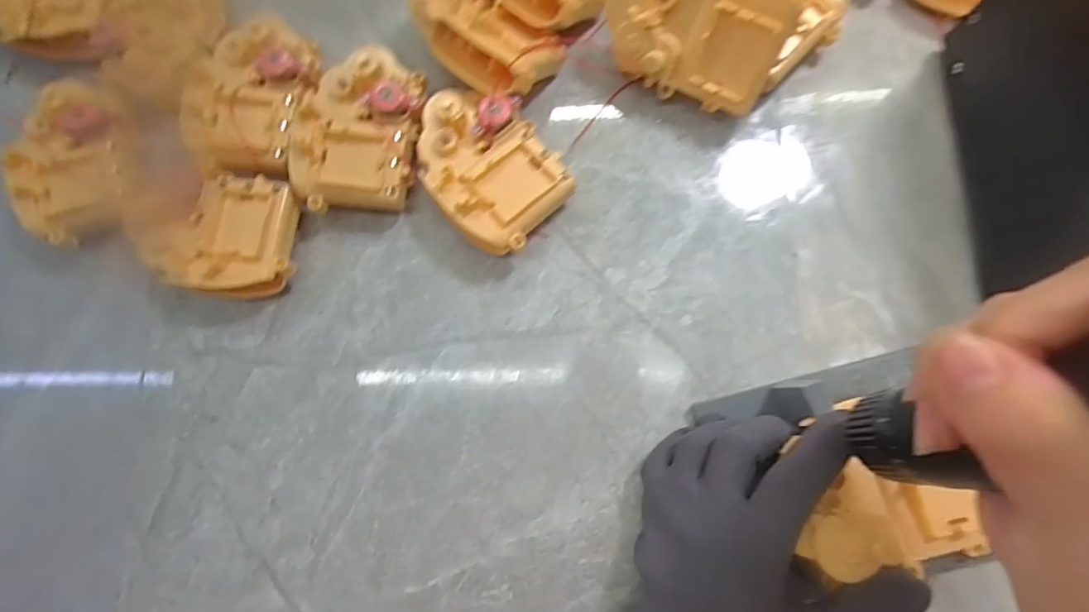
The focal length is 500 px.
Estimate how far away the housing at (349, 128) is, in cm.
31.5
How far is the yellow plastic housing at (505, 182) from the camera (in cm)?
30.4
